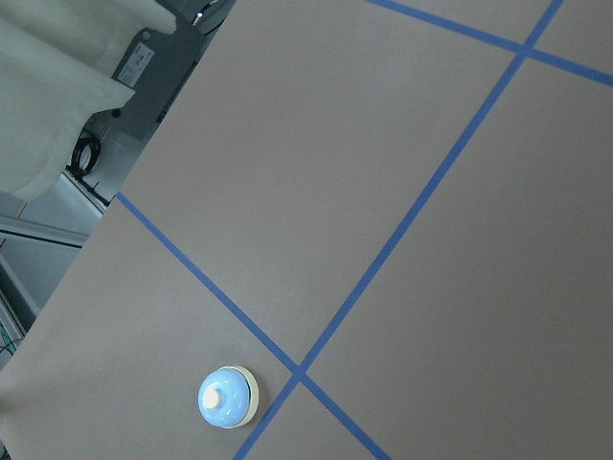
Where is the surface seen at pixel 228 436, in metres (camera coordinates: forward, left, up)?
(0.496, 0.087, -0.228)

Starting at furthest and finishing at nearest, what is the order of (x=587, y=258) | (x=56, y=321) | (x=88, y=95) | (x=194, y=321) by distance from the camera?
(x=88, y=95)
(x=56, y=321)
(x=194, y=321)
(x=587, y=258)

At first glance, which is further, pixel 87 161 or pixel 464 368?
pixel 87 161

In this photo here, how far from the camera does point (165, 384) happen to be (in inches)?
21.70

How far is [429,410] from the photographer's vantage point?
405 mm

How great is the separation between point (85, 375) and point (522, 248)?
577 millimetres

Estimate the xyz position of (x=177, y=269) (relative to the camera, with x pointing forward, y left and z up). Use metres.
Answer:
(0.581, 0.168, -0.050)

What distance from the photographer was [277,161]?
0.543 meters

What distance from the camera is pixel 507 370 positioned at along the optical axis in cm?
38.4

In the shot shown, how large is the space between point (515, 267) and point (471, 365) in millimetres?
96

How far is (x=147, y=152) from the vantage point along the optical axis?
2.133ft

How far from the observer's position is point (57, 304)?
0.672 metres

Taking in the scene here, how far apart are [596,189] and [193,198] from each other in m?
0.452

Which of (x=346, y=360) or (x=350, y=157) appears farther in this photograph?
(x=350, y=157)

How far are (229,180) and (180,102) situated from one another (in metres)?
0.163

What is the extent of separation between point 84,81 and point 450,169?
92.8cm

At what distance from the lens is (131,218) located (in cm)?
63.9

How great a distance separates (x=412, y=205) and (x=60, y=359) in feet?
1.796

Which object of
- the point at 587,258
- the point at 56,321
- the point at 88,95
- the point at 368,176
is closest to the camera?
the point at 587,258

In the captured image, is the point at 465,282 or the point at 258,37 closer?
the point at 465,282

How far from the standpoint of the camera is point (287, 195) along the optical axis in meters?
0.526

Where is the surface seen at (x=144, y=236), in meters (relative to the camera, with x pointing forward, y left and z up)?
(0.620, 0.226, -0.006)

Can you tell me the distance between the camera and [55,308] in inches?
26.51
